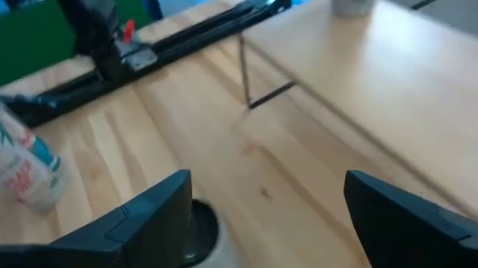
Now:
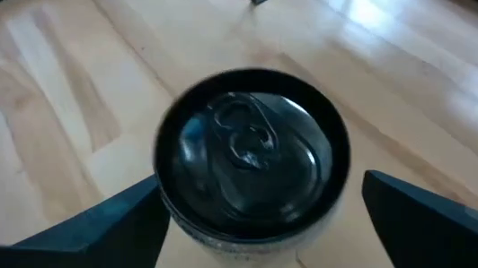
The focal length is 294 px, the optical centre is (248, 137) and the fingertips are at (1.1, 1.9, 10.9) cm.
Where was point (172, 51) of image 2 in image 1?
[191, 142]
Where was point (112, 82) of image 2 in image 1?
[151, 162]
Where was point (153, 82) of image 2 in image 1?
[175, 163]
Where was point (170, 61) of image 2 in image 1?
[189, 149]
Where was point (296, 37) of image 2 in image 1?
[275, 134]
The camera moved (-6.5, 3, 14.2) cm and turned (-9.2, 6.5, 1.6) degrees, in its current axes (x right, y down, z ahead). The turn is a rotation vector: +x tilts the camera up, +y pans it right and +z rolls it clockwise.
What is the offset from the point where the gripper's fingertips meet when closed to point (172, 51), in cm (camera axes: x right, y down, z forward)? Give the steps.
Match in image 1: (191, 142)
Lens distortion: small
Corrected for the turn = (191, 142) rotated by (9.2, -6.5, -1.6) degrees = (154, 96)
Shift in y = 96 − 51 = 45 px
Pixels from centre = 96 − 137 = -41 px
Depth = (focal length × move down − pixels from centre × move ahead) / shift = (294 × 3 − (-41) × 14.2) / 45 = (882 − (-582.2)) / 45 = 1464.2 / 45 = 32.5 cm
Right of the camera = (x − centre x) × depth / focal length = (172 − 248) × 32.5 / 294 = -8.4 cm
Down from the camera = (y − centre y) × depth / focal length = (51 − 137) × 32.5 / 294 = -9.5 cm
From the fingertips = (right, down, depth) − fingertips = (-8.4, -9.5, 32.5) − (1.1, 1.9, 10.9) = (-9.5, -11.4, 21.6) cm
Would the fingertips close on that exact spot? no
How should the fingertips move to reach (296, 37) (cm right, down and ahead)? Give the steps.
Match in image 1: (275, 134)
Lens distortion: small
Corrected for the turn = (275, 134) rotated by (9.2, -6.5, -1.6) degrees = (241, 86)
Shift in x = 241 − 296 = -55 px
Pixels from centre = 241 − 248 = -7 px
Depth = (focal length × move right − pixels from centre × move ahead) / shift = (294 × (-6.5) − (-7) × 14.2) / (-55) = (-1911 − (-99.4)) / (-55) = -1811.6 / (-55) = 32.9 cm
Right of the camera ≈ 5.5 cm
Down from the camera ≈ -11.3 cm
From the fingertips = (right, down, depth) − fingertips = (5.5, -11.3, 32.9) − (1.1, 1.9, 10.9) = (4.4, -13.2, 22.0) cm
Would the fingertips close on that exact spot? no
